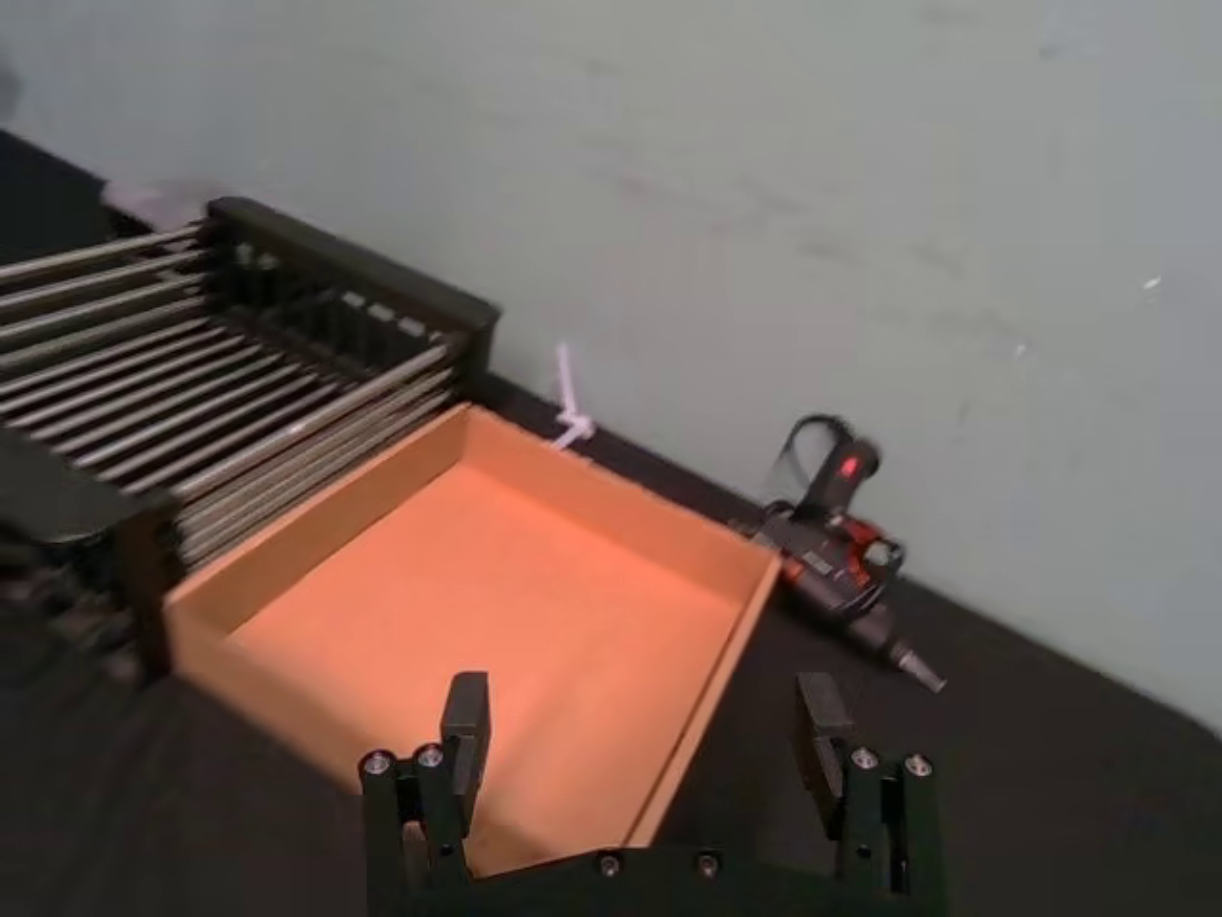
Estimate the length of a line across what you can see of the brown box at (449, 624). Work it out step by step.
Actual size: about 19.9 cm
Opposite edges: (263, 532), (696, 746)
Apparent size = sqrt((696 - 263)^2 + (746 - 532)^2) = 483 px
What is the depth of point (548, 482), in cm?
43.0
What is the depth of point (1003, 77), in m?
0.344
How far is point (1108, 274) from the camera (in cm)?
35.7
